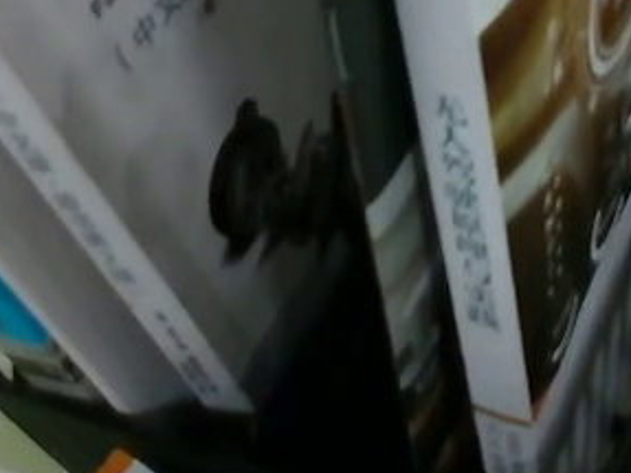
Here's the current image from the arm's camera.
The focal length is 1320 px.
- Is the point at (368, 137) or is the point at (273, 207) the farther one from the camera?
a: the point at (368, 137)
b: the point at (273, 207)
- b
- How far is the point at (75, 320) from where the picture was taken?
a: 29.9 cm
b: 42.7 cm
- a
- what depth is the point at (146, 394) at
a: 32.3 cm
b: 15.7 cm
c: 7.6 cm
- a
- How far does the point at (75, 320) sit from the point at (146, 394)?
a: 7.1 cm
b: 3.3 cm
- b
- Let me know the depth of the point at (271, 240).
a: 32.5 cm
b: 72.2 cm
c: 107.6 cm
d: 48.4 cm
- a
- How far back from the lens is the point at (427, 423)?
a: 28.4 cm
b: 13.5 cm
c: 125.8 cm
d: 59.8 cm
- a
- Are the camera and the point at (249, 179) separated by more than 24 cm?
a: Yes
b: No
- a
